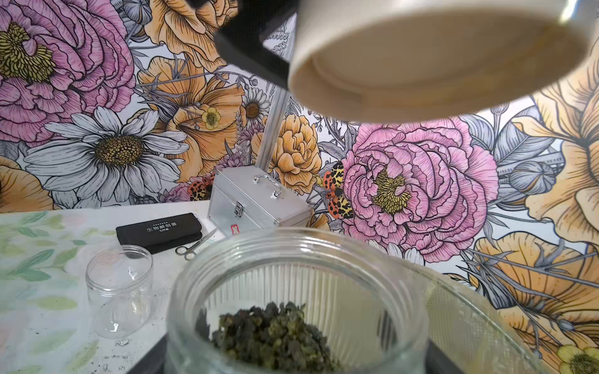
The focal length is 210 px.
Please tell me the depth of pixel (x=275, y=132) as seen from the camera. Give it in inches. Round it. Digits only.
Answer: 31
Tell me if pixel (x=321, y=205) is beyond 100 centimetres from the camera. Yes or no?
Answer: No
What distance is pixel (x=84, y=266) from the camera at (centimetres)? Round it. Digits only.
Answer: 40
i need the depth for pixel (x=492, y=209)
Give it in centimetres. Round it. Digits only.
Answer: 39
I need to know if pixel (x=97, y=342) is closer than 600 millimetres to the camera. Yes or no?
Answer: Yes
